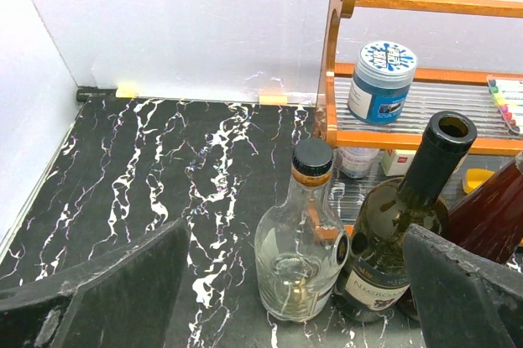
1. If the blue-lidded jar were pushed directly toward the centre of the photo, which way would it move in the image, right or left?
left
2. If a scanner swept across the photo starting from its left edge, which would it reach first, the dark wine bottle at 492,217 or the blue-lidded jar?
the blue-lidded jar
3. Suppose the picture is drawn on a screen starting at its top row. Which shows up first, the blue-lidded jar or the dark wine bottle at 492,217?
the blue-lidded jar
